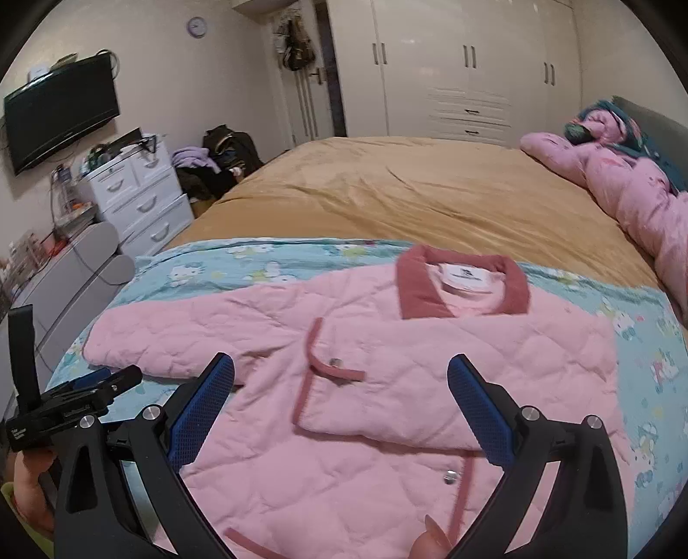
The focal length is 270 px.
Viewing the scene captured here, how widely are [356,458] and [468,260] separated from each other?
1.192ft

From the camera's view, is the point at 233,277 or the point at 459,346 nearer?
the point at 459,346

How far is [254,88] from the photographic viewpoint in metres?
2.219

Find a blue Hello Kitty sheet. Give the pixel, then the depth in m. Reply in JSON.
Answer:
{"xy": [239, 267], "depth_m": 0.526}

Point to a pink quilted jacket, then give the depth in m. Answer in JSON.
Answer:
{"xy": [386, 388], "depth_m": 0.255}

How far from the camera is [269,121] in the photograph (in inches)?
103.64

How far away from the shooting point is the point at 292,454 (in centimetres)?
22.9

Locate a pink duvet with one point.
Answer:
(637, 201)

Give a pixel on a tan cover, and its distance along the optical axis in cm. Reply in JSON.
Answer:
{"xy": [408, 189], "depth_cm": 75.3}

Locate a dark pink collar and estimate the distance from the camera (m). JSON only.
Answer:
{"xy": [515, 286], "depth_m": 0.356}

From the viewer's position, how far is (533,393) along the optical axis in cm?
21.6

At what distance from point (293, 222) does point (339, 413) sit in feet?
1.674

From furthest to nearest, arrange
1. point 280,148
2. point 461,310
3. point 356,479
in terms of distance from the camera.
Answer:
point 280,148 > point 461,310 > point 356,479

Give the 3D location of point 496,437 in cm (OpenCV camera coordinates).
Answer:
(4.8, 4.9, 6.2)

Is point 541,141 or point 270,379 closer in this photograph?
point 270,379

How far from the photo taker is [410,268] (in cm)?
40.1

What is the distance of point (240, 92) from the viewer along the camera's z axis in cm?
202.9

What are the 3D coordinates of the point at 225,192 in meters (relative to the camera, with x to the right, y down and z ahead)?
(-0.754, -0.561, 1.518)

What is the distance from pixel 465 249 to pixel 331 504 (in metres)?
0.482

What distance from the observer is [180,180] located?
4.280 ft

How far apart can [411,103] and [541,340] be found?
92.57 inches

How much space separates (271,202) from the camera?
771mm
